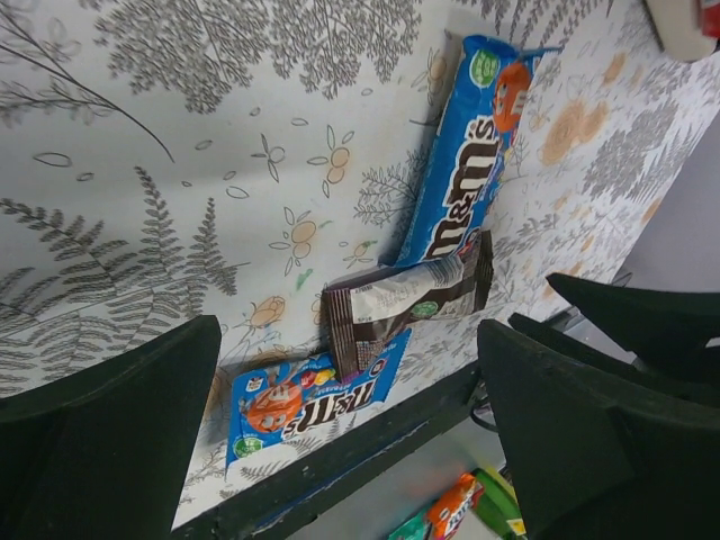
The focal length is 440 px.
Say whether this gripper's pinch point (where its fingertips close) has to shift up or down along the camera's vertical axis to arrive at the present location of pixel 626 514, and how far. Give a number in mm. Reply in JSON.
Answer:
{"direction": "down", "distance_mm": 21}

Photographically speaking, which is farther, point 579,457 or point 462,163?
point 462,163

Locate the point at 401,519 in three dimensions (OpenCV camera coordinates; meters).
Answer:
(0.073, 0.360, 0.643)

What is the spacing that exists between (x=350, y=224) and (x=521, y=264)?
230mm

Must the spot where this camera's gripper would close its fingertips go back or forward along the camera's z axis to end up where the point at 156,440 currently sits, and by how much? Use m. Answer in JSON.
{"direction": "back", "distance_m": 0.046}

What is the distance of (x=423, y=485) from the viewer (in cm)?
61.2

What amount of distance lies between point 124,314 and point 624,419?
0.524 feet

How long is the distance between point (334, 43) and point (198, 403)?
130 millimetres

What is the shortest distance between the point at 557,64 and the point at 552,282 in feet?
0.452

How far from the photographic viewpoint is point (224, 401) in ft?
0.754

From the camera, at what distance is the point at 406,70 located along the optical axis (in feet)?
0.607

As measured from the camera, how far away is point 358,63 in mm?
169

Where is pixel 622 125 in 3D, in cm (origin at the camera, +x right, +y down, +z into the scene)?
(22.6, -12.4, 36.3)

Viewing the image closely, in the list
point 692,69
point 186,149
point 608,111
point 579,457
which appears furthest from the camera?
point 692,69

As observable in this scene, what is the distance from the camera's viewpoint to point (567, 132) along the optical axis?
1.005 ft

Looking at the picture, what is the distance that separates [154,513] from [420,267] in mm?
188

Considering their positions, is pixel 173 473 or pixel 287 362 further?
pixel 287 362

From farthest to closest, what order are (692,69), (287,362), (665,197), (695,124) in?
1. (665,197)
2. (695,124)
3. (692,69)
4. (287,362)

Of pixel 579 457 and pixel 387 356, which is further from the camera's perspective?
pixel 387 356

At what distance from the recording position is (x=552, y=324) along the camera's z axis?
22.23 inches

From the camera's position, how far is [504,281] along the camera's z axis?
385 mm

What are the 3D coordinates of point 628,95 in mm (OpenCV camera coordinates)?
(214, -138, 336)

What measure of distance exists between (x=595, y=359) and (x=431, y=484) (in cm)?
47.1

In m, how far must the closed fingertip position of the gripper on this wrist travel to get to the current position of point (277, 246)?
0.062

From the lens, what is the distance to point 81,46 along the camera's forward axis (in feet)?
0.370

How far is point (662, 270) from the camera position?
64.9 cm

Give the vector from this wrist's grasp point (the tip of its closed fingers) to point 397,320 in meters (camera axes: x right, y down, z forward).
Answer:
(0.028, 0.008, 0.104)
